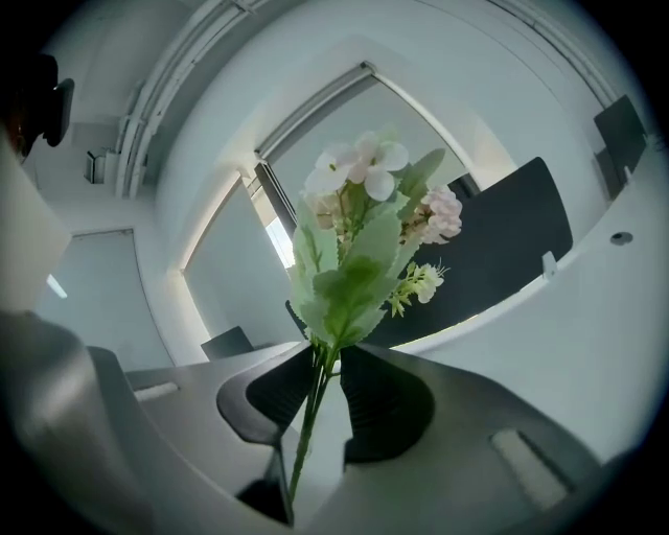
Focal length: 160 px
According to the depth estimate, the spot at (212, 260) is 36.3 in from the camera.
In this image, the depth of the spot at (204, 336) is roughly 46.1 in.
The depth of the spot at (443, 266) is 11.2 in.
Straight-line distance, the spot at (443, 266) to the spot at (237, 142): 36.7 in.
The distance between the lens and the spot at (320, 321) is 3.4 in.
